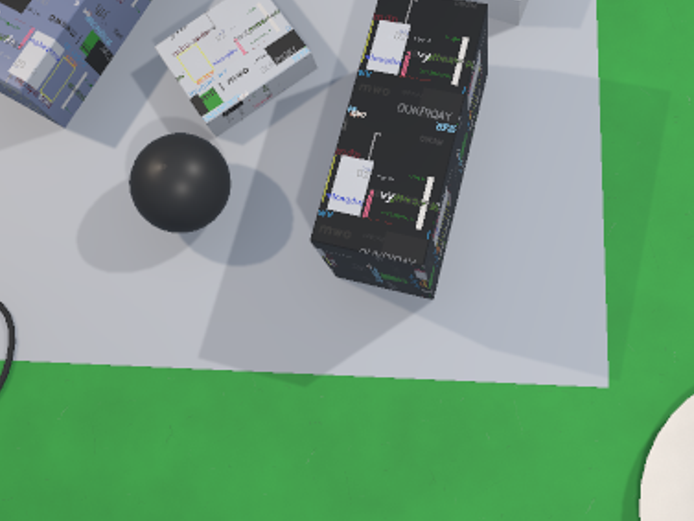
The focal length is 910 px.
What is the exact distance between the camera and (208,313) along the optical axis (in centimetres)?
61.1

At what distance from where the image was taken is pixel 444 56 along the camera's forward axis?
525 mm

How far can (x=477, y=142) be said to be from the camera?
2.005ft

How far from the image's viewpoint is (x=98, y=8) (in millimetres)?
622

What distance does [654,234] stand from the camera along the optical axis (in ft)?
1.903

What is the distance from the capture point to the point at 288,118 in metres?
0.636
